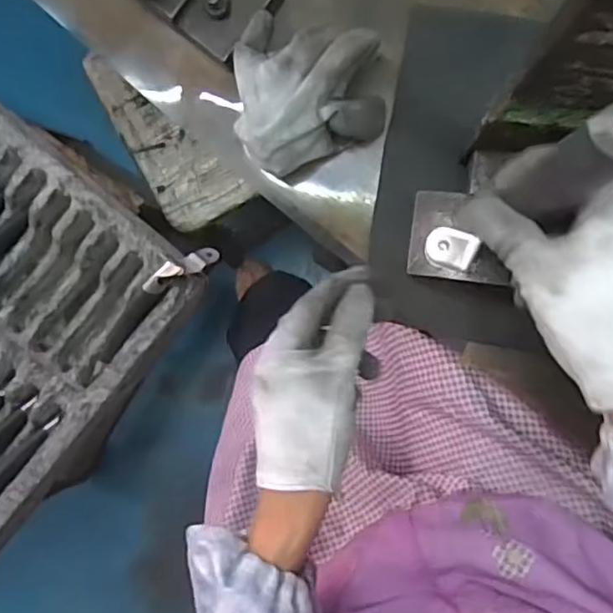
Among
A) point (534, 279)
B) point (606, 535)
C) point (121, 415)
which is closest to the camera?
point (534, 279)

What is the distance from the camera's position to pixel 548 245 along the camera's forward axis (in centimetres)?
27.7

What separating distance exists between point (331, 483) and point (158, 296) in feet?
1.249

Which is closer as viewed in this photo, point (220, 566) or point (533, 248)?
point (533, 248)

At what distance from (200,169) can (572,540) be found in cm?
62.6

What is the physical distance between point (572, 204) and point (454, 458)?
0.266 m

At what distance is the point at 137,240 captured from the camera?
67.5cm

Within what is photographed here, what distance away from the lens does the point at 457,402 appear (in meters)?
0.469

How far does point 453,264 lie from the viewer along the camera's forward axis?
360mm

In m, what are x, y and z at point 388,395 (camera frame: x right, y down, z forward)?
(0.073, 0.078, 0.556)

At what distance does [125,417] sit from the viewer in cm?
126.7

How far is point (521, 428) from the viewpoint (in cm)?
45.2

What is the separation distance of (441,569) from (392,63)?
33.0 centimetres

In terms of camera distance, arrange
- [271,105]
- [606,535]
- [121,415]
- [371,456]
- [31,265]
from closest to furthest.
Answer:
[271,105], [606,535], [371,456], [31,265], [121,415]

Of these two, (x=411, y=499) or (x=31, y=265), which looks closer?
(x=411, y=499)

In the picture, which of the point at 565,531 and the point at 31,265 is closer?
the point at 565,531

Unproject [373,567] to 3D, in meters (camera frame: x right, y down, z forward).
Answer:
(0.044, 0.171, 0.416)

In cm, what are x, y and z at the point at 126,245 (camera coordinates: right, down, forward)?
(-18.8, -6.3, 67.4)

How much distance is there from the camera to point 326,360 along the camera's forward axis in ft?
1.150

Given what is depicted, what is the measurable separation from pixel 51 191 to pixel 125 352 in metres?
0.189

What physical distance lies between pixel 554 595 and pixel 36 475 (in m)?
0.535

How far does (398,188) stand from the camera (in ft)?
1.381

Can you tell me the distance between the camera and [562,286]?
0.270 meters
